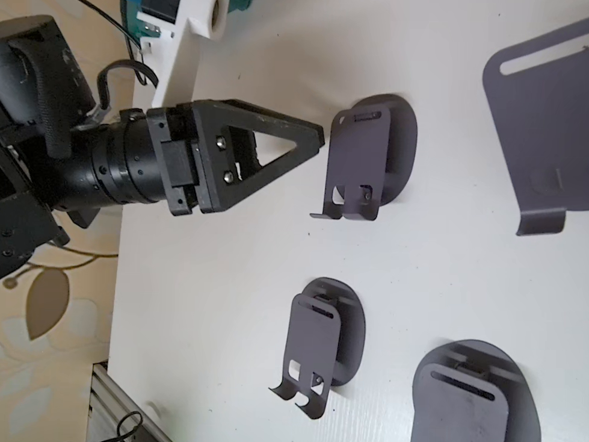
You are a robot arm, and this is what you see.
1. How much distance separates the camera from the surface at <328, 150>?
34.0 cm
2. How far would I have to move to get from the surface at <38, 53> to the surface at <328, 150> in a straight line?
20.5 cm
3. depth from camera for the surface at <38, 53>
29.7 cm
4. How much is the distance from the surface at <305, 231> to the surface at <449, 263>?
14.5 cm
5. Which of the surface at <305, 231> or the surface at <464, 202> is the shorter distance from the camera?
The surface at <464, 202>
6. Give the depth of the surface at <230, 253> relative to the camera.
46.4 cm
